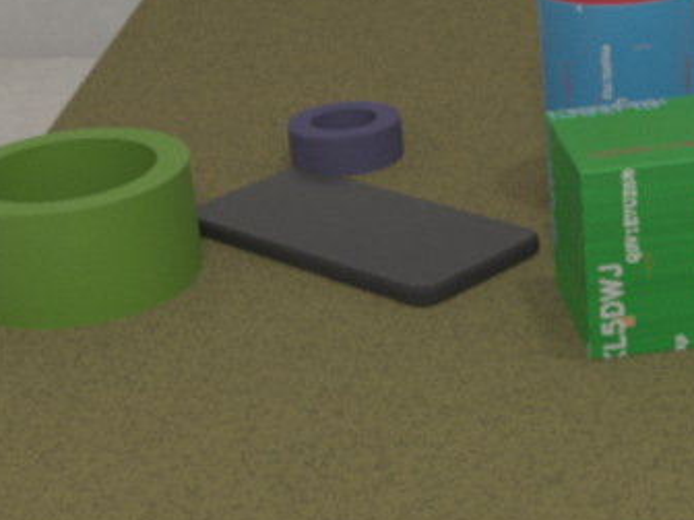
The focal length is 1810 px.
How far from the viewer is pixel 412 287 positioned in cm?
69.1

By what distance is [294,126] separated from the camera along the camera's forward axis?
0.849 m

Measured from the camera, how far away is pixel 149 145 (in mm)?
752

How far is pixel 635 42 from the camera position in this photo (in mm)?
723

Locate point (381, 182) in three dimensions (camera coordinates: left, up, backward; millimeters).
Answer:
(-16, 35, -823)

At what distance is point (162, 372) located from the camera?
2.171 ft

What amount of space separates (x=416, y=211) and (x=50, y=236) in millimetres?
160

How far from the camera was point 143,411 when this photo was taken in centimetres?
63.4

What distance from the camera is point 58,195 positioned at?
0.777 meters

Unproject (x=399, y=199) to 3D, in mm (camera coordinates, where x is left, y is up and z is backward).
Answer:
(-23, 26, -778)

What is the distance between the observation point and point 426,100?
0.929 meters

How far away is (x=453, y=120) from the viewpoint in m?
0.895

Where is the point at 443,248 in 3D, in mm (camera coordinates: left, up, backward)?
(-38, 5, -723)
